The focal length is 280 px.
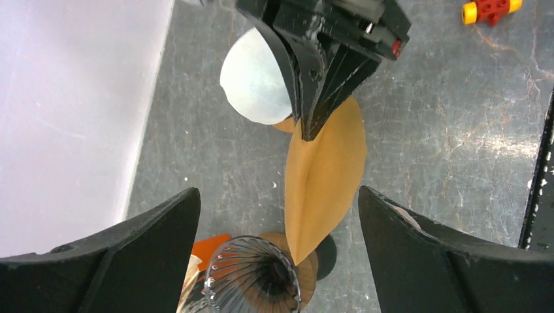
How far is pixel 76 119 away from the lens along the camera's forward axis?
21.42 inches

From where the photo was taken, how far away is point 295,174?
8.52 inches

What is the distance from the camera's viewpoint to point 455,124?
396mm

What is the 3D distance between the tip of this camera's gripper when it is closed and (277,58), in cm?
8.2

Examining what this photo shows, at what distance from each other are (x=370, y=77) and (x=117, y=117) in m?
0.53

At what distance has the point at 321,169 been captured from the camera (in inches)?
8.79

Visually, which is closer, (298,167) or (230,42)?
(298,167)

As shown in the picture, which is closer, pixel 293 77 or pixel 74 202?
pixel 293 77

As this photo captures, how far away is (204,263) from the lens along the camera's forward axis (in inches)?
16.20

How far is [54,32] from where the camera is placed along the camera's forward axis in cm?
48.6

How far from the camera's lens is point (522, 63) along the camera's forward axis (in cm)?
37.1

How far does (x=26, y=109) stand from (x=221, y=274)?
45.2cm

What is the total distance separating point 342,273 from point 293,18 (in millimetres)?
407

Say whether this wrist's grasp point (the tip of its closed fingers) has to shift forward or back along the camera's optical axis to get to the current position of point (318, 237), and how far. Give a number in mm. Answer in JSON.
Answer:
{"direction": "forward", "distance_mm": 63}

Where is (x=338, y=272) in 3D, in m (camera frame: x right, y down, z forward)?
(0.090, 0.180, 0.442)

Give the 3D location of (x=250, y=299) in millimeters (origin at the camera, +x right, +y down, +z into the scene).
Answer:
(-35, 163, 323)

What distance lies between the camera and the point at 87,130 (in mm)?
566

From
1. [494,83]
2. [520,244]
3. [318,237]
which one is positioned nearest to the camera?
[318,237]

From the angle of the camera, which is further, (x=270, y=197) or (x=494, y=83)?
(x=270, y=197)

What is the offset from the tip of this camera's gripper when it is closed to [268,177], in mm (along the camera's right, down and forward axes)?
(-22, 18, 359)

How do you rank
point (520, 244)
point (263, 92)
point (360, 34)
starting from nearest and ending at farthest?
point (360, 34), point (263, 92), point (520, 244)

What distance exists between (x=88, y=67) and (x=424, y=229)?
64.9 centimetres

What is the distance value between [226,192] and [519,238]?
17.67 inches

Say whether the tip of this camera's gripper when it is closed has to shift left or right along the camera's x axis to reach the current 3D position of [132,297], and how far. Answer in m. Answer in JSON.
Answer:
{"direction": "left", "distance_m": 0.041}

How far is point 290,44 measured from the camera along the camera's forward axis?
13.9cm

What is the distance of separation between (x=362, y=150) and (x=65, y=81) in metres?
0.56

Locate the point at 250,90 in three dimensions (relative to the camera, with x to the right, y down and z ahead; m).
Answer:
(-0.031, -0.067, 0.280)
